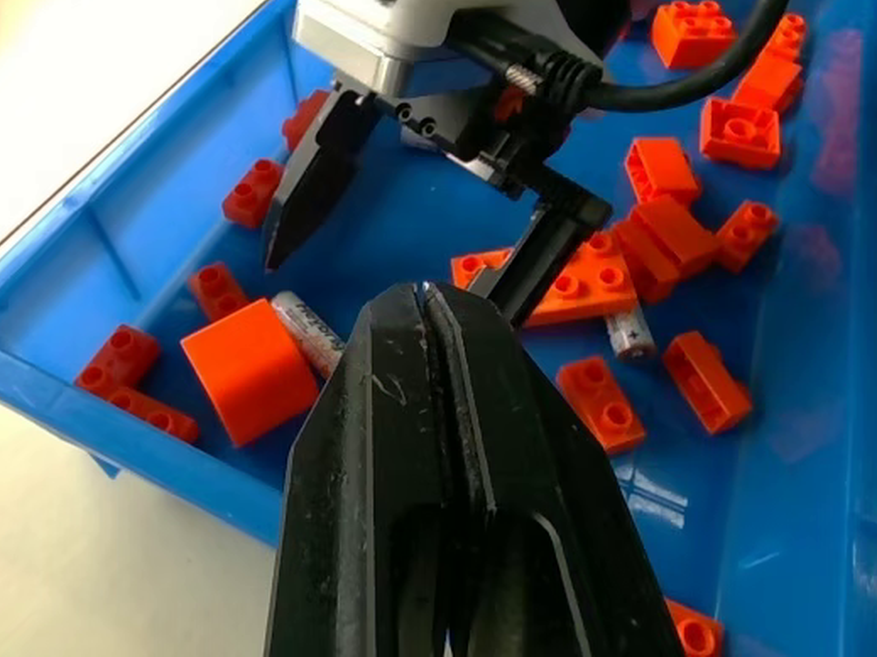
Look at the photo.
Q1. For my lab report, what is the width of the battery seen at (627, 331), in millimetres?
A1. 13 mm

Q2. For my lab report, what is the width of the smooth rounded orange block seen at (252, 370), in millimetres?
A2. 28 mm

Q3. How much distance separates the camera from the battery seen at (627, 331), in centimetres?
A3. 21.6 cm

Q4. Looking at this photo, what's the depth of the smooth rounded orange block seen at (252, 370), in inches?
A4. 7.6 in

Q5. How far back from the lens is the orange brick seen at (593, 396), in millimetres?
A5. 207 mm

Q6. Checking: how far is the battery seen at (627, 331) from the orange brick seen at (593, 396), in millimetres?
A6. 26 mm

